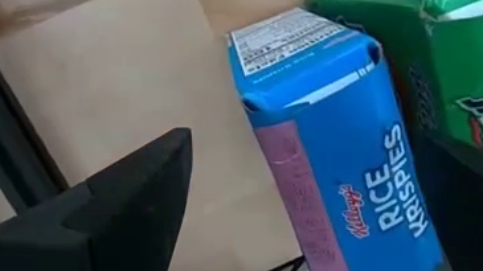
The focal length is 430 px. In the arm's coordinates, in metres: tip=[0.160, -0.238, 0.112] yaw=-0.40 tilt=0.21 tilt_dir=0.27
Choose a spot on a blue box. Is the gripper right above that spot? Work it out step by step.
Blue box: pixel (335, 151)
Going straight down, the gripper lands at: (309, 149)
Error right in the picture ≈ 0.005 m
Error up in the picture ≈ 0.001 m
Picture right, in the arm's axes = (cos(yaw), sin(yaw)) = (cos(-0.40), sin(-0.40)) = (0.921, -0.389)
Picture up, in the arm's axes = (-sin(yaw), cos(yaw)) = (0.389, 0.921)
Move = error right · picture right + error up · picture up = 0.005 · (0.921, -0.389) + 0.001 · (0.389, 0.921) = (0.005, -0.001) m
Goal = tip + move = (0.160, -0.238) + (0.005, -0.001) = (0.165, -0.239) m
Distance to move = √(0.005² + (-0.001)²) = 0.005 m
Lined up (within 0.02 m)? 0.005 < 0.02, so yes
